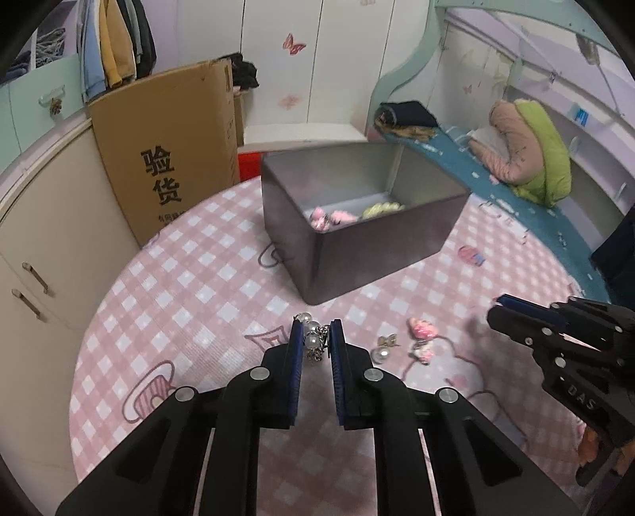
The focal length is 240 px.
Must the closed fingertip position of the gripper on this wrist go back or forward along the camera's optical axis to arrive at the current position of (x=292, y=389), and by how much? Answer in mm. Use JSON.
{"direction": "back", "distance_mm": 56}

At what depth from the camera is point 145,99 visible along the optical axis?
42.8 cm

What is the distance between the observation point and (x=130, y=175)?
1.943ft

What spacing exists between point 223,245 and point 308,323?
4.24 inches

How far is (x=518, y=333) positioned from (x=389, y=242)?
0.349 ft

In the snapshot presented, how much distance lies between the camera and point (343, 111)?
1.274 metres

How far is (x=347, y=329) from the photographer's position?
156 millimetres

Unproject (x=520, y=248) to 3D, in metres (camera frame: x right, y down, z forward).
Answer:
(0.253, -0.022, 0.232)

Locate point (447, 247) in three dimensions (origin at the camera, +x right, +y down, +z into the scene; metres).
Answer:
(0.124, -0.018, 0.216)

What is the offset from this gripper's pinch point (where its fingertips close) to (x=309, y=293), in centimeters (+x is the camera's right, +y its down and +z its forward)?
(-0.6, -1.8, 2.4)

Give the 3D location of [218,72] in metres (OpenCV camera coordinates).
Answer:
(-0.276, -0.528, 0.472)

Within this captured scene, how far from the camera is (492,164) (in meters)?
1.061

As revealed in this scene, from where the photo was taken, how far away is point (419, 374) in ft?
0.451

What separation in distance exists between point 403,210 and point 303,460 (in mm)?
150

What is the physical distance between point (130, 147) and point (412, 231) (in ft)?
2.679

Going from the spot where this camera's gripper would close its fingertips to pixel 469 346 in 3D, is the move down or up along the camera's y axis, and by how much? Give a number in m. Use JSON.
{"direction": "down", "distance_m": 0.025}

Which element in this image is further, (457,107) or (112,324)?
(457,107)

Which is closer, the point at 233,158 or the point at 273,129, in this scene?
the point at 233,158

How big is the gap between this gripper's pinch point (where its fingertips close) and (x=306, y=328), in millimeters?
6

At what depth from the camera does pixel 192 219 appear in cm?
21.2

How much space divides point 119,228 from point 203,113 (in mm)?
523

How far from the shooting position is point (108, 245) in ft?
1.984

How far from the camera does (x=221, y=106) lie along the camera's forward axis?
21.75 inches

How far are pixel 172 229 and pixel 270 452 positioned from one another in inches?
7.99

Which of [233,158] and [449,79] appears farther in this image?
[449,79]

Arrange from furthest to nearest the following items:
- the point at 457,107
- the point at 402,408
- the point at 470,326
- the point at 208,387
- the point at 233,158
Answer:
the point at 457,107 > the point at 233,158 > the point at 470,326 > the point at 208,387 > the point at 402,408

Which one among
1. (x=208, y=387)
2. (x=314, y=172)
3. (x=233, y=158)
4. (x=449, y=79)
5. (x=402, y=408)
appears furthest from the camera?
(x=449, y=79)
